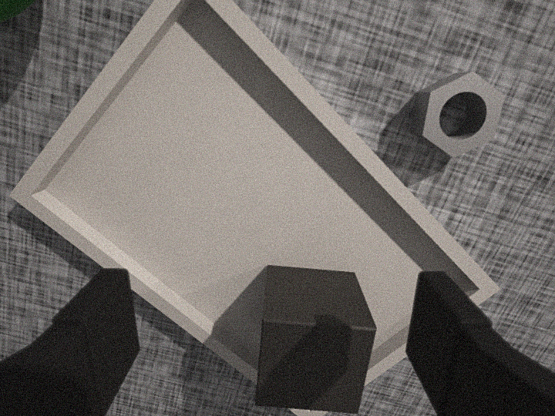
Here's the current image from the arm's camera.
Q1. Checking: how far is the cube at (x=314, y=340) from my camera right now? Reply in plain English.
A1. Measured from the camera, the cube at (x=314, y=340) is 0.115 metres away.

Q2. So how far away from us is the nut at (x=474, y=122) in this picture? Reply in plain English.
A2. The camera is separated from the nut at (x=474, y=122) by 0.124 metres.

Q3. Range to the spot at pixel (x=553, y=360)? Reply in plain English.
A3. The depth of the spot at pixel (x=553, y=360) is 0.168 metres.

